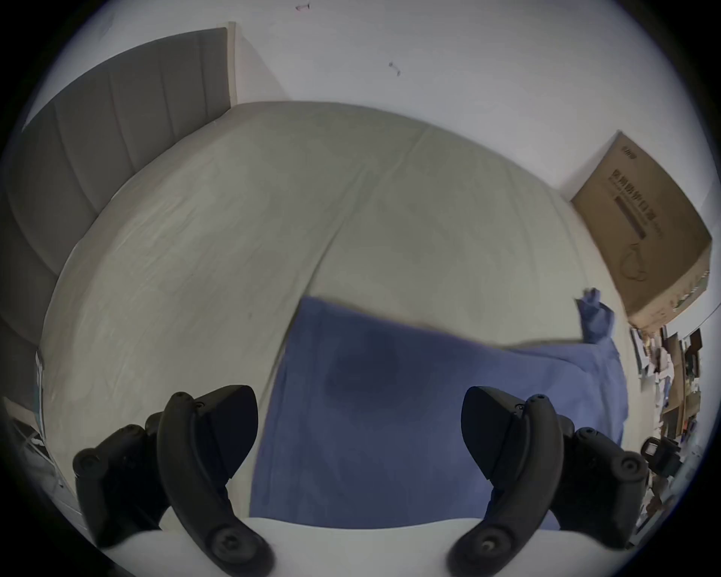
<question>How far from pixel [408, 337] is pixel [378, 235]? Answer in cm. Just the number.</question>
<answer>11.6</answer>
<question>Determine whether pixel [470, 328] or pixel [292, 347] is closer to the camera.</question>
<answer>pixel [292, 347]</answer>
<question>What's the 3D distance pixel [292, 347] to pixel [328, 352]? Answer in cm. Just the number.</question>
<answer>2.8</answer>
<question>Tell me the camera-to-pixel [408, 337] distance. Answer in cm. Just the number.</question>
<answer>17.4</answer>
